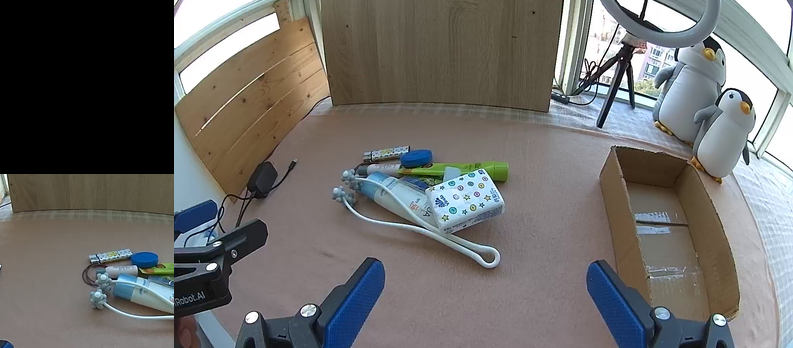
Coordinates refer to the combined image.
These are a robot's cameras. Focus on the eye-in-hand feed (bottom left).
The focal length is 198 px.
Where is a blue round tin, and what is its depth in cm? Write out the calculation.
Pixel: (144, 259)
Edge pixels: (130, 260), (158, 260)
Apparent size = 158 − 130 = 28 px
Actual size ≈ 5.0 cm
Distance from the camera = focal length × actual size ÷ apparent size = 198 × 5.0 ÷ 28 = 35.4 cm
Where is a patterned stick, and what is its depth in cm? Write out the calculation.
Pixel: (111, 255)
Edge pixels: (89, 260), (132, 253)
Apparent size = √((132 − 89)² + (260 − 253)²) = 44 px
Actual size ≈ 8.4 cm
Distance from the camera = focal length × actual size ÷ apparent size = 198 × 8.4 ÷ 44 = 37.8 cm
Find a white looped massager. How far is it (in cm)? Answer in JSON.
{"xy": [159, 316], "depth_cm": 27.3}
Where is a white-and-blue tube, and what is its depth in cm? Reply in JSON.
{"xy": [147, 292], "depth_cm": 29.3}
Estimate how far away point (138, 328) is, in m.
0.284
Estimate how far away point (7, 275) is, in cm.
35.6
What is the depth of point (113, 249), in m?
0.395
